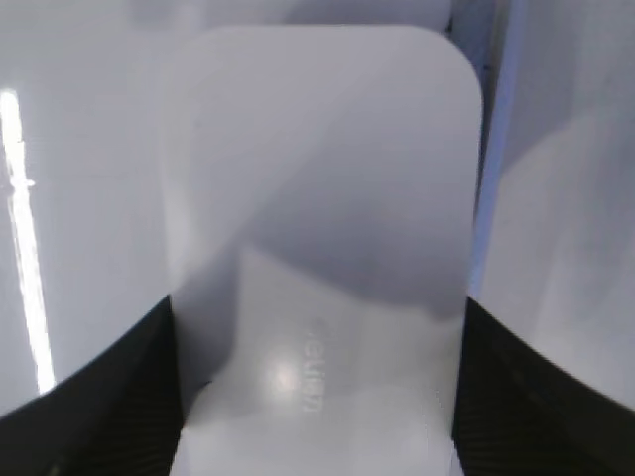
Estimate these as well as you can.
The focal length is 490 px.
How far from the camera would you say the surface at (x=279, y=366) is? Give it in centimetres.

10.4

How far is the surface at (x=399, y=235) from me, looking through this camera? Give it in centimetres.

9.6

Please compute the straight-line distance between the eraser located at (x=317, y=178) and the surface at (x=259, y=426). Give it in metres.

0.057

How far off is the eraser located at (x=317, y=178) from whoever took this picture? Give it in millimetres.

93

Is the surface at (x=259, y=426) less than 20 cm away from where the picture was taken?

Yes

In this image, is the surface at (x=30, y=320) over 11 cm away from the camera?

Yes

